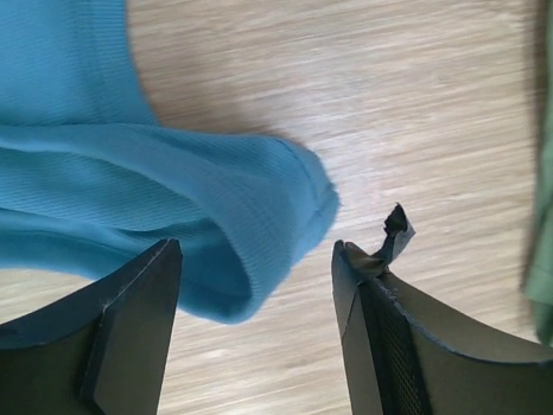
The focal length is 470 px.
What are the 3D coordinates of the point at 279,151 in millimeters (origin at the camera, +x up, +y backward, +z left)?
(24, -197, -1)

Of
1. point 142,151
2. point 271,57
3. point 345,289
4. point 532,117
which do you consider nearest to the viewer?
point 345,289

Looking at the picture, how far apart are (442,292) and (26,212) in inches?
8.22

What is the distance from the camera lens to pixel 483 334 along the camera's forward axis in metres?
0.078

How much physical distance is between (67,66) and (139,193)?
0.197 feet

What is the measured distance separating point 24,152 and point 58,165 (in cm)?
1.5

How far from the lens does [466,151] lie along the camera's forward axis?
229 millimetres

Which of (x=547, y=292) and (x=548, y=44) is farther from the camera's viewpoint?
(x=547, y=292)

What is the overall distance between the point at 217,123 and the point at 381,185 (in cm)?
8.5

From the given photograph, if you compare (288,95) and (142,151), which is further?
(288,95)

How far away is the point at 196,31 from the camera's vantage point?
0.192 metres

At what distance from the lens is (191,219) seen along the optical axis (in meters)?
0.202

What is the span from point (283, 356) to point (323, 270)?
53 mm

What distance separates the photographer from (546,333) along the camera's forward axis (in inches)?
10.35

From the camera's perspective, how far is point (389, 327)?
0.291 feet

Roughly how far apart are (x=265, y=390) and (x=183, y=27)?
19.0 cm

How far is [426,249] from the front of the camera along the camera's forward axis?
0.798 feet

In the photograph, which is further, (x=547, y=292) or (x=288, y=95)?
(x=547, y=292)

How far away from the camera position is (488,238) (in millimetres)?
247

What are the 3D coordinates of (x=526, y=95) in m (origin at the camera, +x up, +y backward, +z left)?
(0.054, -0.225, -0.121)

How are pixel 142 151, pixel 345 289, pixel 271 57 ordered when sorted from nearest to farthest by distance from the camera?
pixel 345 289 < pixel 142 151 < pixel 271 57

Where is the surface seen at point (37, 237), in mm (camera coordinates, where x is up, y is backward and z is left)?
(-13, -198, 104)

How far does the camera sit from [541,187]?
238 millimetres
